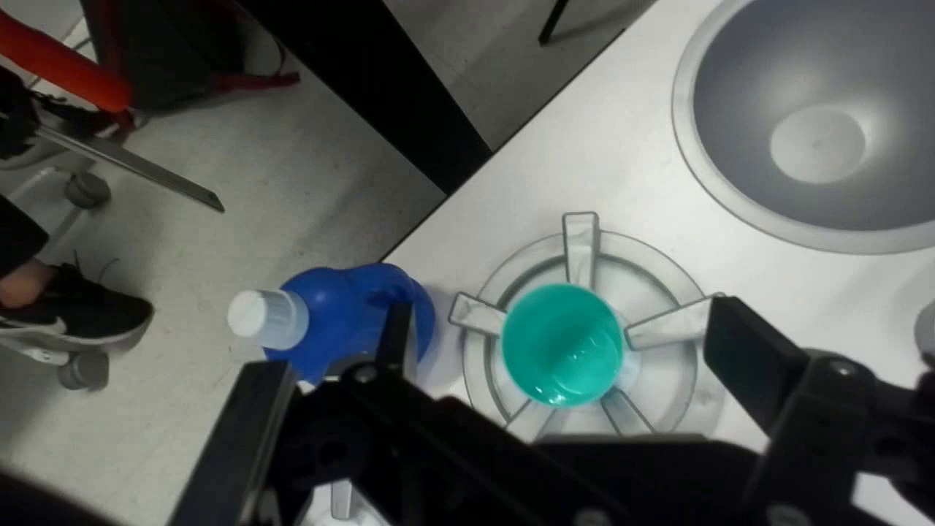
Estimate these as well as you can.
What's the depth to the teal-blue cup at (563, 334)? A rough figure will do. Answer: It's about 20 cm away.
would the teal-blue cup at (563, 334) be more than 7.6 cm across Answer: No
